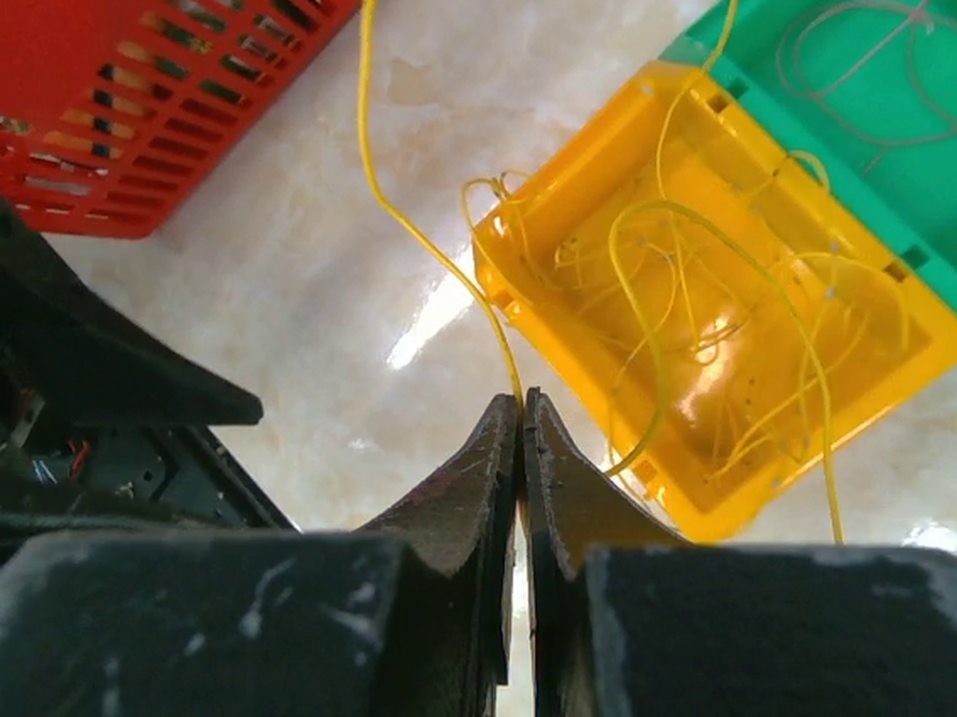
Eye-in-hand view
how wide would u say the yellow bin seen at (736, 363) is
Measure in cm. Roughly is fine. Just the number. 12
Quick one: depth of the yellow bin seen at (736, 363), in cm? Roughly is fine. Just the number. 31
